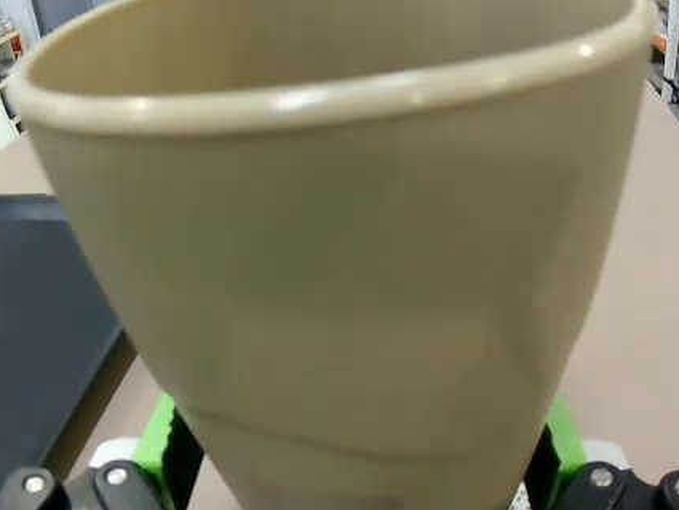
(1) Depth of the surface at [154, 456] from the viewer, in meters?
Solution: 0.104 m.
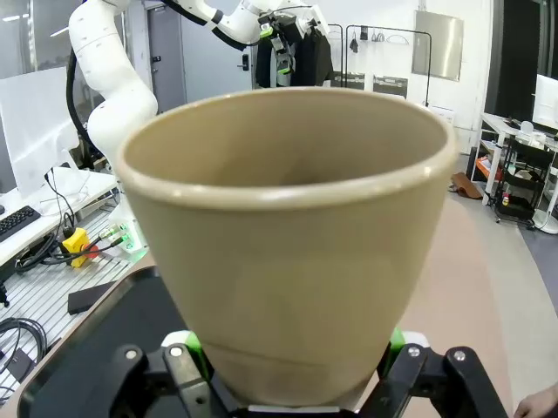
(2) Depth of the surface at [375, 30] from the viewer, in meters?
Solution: 3.142 m.
